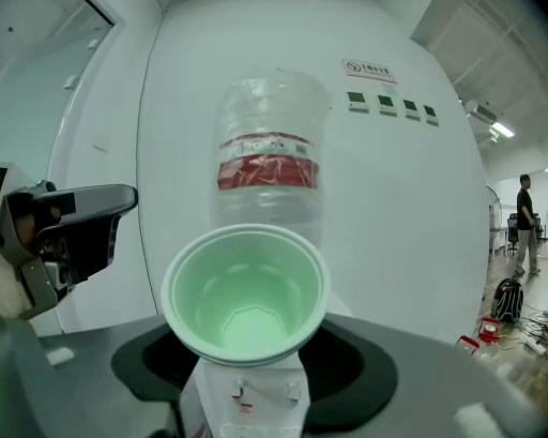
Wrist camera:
(1) Along the viewing direction, how far away is point (142, 296)? A rough figure will do. Write numbers in words.
Solution: fifty-two centimetres
(2) How far does the camera sit from point (298, 81)? A rough figure will do. Write numbers in words.
Solution: thirty-one centimetres
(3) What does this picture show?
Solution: A wide-angle indoor view of a pale green cup held up close in front of a water dispenser with a large clear bottle, with a robot arm at the left and a person standing in the background at the right.
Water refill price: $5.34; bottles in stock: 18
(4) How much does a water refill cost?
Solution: A water refill costs $5.34.
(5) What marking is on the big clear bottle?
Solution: A red and white label
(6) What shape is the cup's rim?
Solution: The cup's rim is round.
(7) What's the depth to the cup seen at (247, 298)? A rough figure will do. Write numbers in words.
Solution: ten centimetres
